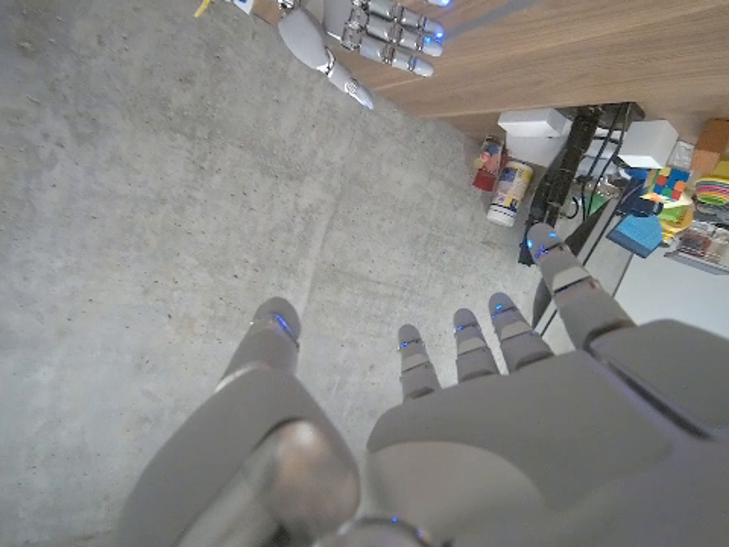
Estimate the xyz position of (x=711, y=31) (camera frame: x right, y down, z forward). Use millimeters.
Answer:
(395, -253, 368)

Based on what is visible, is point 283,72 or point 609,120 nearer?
point 609,120

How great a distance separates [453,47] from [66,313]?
0.99 m

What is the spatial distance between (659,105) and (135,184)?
3.555 feet

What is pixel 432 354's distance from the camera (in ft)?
4.57

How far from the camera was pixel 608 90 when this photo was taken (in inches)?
21.39

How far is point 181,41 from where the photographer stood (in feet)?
2.60

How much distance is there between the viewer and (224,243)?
930 mm

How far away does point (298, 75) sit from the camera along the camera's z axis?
0.91 m

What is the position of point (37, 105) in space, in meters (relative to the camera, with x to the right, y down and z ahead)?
(-0.641, -0.301, 0.727)

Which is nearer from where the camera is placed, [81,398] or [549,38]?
[549,38]

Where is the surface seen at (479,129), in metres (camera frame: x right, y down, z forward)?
(0.375, -0.425, 1.088)

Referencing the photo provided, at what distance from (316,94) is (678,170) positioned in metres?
0.86

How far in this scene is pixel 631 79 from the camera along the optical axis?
1.629 feet

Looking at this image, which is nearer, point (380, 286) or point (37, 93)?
point (37, 93)

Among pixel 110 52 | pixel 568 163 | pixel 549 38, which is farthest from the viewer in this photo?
pixel 110 52

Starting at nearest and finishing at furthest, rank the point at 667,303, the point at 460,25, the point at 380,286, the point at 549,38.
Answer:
the point at 549,38 < the point at 460,25 < the point at 380,286 < the point at 667,303

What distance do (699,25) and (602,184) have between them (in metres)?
0.74

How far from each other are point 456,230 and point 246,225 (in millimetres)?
753

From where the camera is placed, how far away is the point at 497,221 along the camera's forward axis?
50.04 inches

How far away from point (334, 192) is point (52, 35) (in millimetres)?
633

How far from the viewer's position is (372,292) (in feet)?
3.87

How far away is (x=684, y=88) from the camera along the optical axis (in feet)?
1.53
